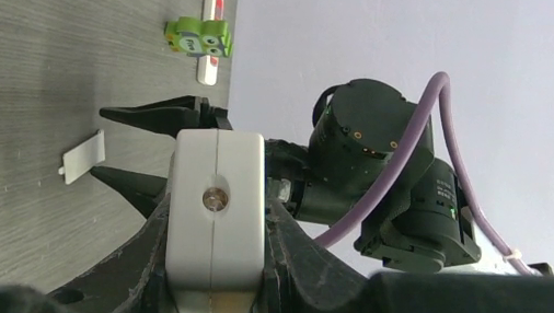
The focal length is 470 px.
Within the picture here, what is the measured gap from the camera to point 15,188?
282 millimetres

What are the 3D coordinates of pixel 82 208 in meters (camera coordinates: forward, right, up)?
(0.369, -0.157, -0.042)

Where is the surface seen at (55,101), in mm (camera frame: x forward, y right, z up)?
(315, -155, 39)

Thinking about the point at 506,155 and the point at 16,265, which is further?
the point at 506,155

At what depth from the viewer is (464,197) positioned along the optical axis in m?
0.390

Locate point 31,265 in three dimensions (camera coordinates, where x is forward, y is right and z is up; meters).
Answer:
(0.307, -0.167, -0.074)

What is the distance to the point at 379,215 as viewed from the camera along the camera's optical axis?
339mm

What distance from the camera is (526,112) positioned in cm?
87.7

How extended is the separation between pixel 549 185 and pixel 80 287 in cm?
96.5

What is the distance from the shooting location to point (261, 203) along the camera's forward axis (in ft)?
0.345

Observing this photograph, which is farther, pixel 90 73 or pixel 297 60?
pixel 297 60

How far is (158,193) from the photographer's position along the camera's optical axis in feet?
1.158

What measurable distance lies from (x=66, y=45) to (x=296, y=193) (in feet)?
0.636

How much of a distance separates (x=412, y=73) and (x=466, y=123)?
13.2cm

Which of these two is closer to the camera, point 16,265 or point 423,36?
point 16,265

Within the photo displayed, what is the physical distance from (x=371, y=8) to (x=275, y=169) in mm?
638

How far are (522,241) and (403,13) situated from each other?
467 mm

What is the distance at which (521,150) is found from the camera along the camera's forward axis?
0.886m

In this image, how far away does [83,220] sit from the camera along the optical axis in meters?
0.374

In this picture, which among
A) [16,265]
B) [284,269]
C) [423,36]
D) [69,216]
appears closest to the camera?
[284,269]

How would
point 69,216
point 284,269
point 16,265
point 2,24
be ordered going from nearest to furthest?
point 284,269 < point 2,24 < point 16,265 < point 69,216

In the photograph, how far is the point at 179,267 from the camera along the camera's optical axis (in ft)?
0.323
